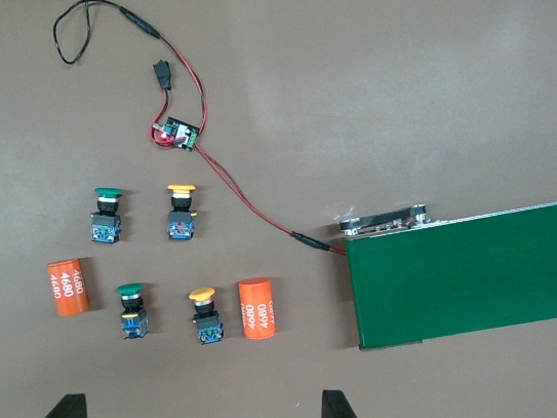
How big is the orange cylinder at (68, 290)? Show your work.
Physical size ≈ 8.0 cm
Opposite edges: (62, 261), (74, 314)
Size in the image = sqrt((74 - 62)^2 + (314 - 261)^2) = 54 px
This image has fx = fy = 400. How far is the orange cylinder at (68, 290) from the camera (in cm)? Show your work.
Depth = focal length * physical size / size in the image = 400 * 8.0 / 54 = 59.3 cm
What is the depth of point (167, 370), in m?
0.627
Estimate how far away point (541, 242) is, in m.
0.504
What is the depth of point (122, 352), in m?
0.627
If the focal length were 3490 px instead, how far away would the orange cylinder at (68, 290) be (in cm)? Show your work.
Depth = focal length * physical size / size in the image = 3490 * 8.0 / 54 = 517.0 cm
